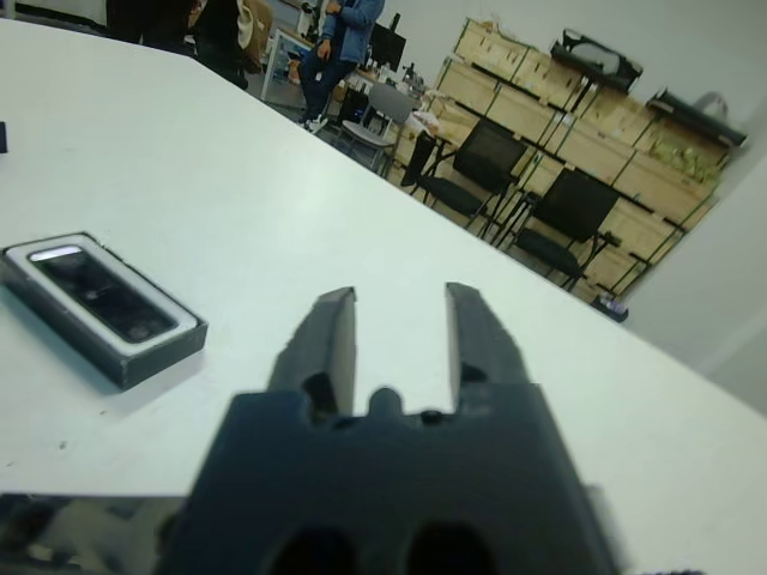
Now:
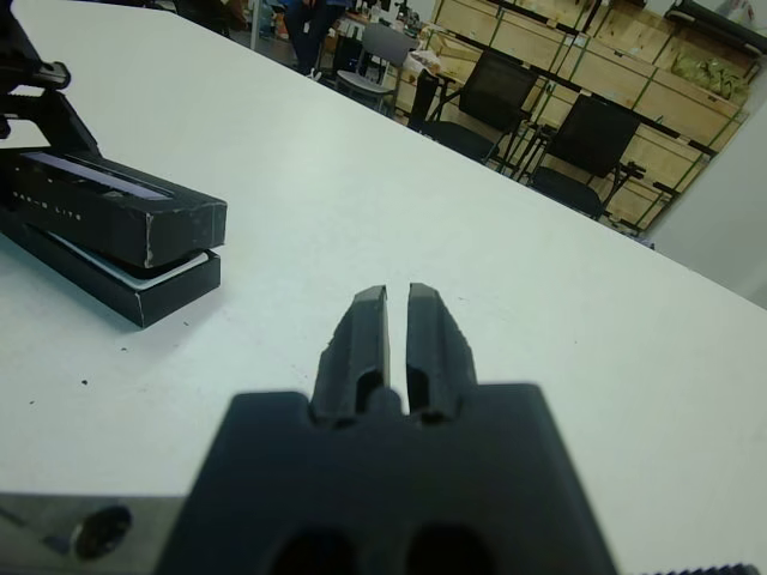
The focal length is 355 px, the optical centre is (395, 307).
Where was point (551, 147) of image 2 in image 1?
[536, 211]
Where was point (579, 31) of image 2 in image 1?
[567, 111]
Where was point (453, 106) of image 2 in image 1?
[448, 164]
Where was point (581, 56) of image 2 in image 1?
[568, 134]
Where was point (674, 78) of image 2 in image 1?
[651, 160]
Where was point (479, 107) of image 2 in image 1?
[472, 168]
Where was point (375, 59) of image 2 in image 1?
[379, 113]
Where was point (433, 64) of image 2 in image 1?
[432, 125]
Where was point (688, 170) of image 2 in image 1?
[661, 244]
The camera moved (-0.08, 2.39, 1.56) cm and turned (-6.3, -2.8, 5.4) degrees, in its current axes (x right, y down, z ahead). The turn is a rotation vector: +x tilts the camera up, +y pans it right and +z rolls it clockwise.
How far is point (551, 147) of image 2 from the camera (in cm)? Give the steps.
In image 1: (536, 211)
Lens distortion: small
Without the rotation = (536, 211) rotated by (6.3, 2.8, -5.4) degrees = (550, 150)
Disparity in y = 150 - 147 = 3 px, too small to triangulate
Depth by eye ≈ 298.2 cm
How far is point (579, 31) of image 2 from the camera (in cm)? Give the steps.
In image 1: (567, 111)
Lens distortion: small
Without the rotation = (567, 111) rotated by (6.3, 2.8, -5.4) degrees = (580, 32)
Disparity in x = 580 - 579 = 1 px, too small to triangulate
Depth by eye ≈ 317.8 cm
